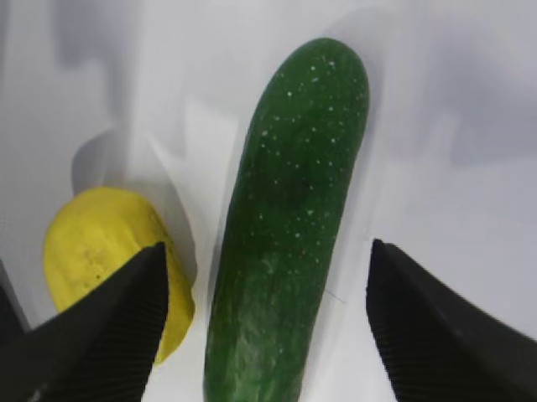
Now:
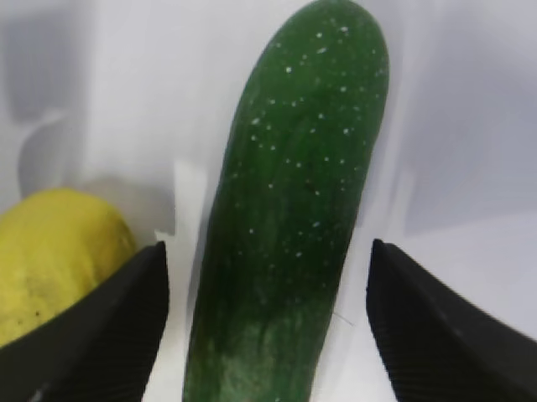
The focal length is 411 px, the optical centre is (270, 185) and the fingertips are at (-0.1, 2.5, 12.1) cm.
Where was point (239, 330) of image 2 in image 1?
[251, 293]
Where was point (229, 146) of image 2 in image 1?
[244, 151]
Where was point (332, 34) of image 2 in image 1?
[323, 67]
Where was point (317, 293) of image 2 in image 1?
[312, 267]
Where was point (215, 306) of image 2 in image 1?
[232, 274]
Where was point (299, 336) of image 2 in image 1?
[297, 300]
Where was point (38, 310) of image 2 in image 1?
[98, 274]
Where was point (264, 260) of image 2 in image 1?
[271, 238]
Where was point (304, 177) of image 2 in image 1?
[301, 175]
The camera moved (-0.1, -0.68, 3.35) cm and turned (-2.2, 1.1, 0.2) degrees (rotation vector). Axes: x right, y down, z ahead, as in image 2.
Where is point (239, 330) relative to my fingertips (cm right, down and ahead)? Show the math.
Match in image 1: (251, 293)
Lens distortion: small
With the camera's turn undone = (251, 293) rotated by (2.2, -1.1, -0.2) degrees = (244, 276)
Shift in y = 276 − 330 = -54 px
Pixels from centre = 276 − 185 = 91 px
Depth = (focal length × move down − pixels from centre × move ahead) / shift = (411 × (-0.68) − 91 × 3.35) / (-54) = (-279.48 − 304.85) / (-54) = -584.33 / (-54) = 10.8 cm
Right of the camera = (x − centre x) × depth / focal length = (239 − 270) × 10.8 / 411 = -0.8 cm
Down from the camera = (y − centre y) × depth / focal length = (330 − 185) × 10.8 / 411 = 3.8 cm
Offset = (right, down, depth) − fingertips = (-0.8, 3.8, 10.8) − (-0.1, 2.5, 12.1) = (-0.7, 1.3, -1.3) cm
Between the fingers? yes
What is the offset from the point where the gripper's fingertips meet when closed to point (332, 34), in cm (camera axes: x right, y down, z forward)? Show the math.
Match in image 1: (323, 67)
Lens distortion: small
With the camera's turn undone = (323, 67) rotated by (2.2, -1.1, -0.2) degrees = (315, 50)
Shift in x = 315 − 332 = -17 px
Pixels from centre = 315 − 270 = 45 px
Depth = (focal length × move right − pixels from centre × move ahead) / shift = (411 × (-0.1) − 45 × 3.35) / (-17) = (-41.1 − 150.75) / (-17) = -191.85 / (-17) = 11.3 cm
Right of the camera = (x − centre x) × depth / focal length = (332 − 270) × 11.3 / 411 = 1.7 cm
Down from the camera = (y − centre y) × depth / focal length = (34 − 185) × 11.3 / 411 = -4.2 cm
Offset = (right, down, depth) − fingertips = (1.7, -4.2, 11.3) − (-0.1, 2.5, 12.1) = (1.8, -6.7, -0.8) cm
Between the fingers? no
